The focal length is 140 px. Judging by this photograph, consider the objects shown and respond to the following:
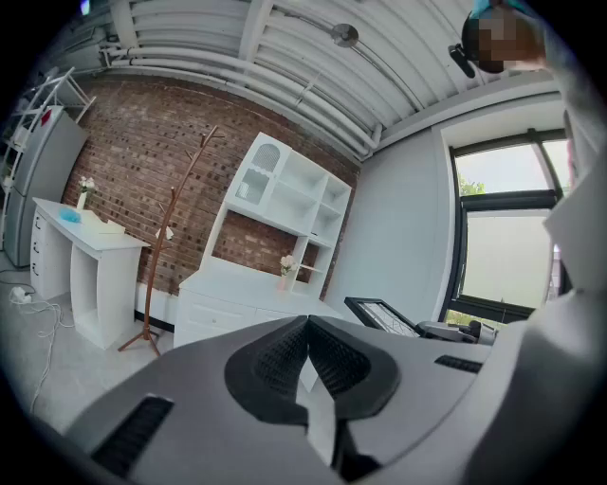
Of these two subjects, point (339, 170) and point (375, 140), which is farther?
point (339, 170)

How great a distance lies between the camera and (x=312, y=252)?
1.564m

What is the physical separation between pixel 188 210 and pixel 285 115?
1.521 m

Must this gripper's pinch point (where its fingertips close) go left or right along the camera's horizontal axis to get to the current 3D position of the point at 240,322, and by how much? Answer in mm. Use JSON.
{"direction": "left", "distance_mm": 342}

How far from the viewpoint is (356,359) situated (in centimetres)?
5.7

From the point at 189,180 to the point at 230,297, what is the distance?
1.144 metres

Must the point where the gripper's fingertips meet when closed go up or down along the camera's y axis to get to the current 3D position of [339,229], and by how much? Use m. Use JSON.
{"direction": "up", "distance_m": 0.184}

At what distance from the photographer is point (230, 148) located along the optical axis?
117.4 cm

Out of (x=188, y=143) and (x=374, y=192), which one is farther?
(x=374, y=192)

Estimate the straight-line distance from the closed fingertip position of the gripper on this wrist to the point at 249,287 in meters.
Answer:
0.958

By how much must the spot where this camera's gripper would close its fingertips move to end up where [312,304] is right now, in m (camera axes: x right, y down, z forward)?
(0.053, 0.421, 0.945)

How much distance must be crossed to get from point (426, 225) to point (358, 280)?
2.551ft

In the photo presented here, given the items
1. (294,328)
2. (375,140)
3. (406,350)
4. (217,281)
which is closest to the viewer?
(406,350)

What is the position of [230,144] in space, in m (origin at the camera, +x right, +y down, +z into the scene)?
(-0.734, -0.990, 1.169)

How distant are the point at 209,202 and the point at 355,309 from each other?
1391 mm

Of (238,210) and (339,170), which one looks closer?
(238,210)

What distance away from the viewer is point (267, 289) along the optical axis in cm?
105.7

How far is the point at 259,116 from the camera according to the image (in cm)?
126.3

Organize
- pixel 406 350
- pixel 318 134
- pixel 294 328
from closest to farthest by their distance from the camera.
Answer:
1. pixel 406 350
2. pixel 294 328
3. pixel 318 134

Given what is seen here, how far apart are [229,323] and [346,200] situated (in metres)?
1.391

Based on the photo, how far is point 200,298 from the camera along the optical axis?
0.571 meters

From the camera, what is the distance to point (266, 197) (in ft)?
3.383

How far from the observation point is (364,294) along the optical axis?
1222 millimetres

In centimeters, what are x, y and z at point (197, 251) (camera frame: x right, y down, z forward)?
(-95.0, 7.3, 110.2)

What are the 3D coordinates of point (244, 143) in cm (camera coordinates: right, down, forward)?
(-61.6, -102.1, 122.4)

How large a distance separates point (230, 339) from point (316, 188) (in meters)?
1.453

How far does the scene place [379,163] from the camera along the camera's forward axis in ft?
5.174
